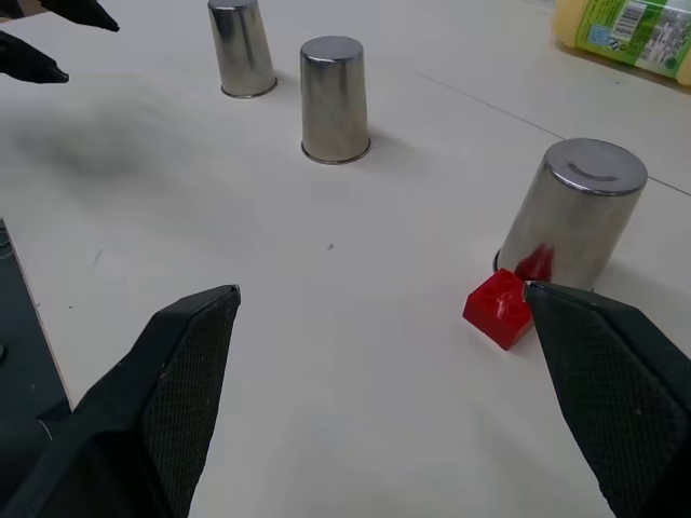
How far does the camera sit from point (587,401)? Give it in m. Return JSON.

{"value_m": 0.077}

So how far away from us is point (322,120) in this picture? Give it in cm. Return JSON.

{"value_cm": 30.9}

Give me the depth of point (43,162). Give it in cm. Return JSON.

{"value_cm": 34.3}

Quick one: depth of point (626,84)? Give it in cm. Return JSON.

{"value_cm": 40.2}

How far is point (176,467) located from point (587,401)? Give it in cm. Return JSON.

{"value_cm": 7.2}

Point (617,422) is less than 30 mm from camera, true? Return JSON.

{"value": false}

